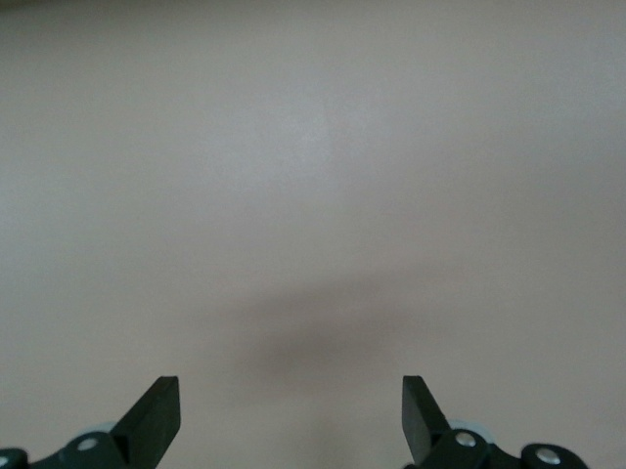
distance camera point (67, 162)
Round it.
About 23 inches.

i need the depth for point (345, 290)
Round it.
About 24 inches.

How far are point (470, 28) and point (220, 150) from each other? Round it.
About 16 inches.

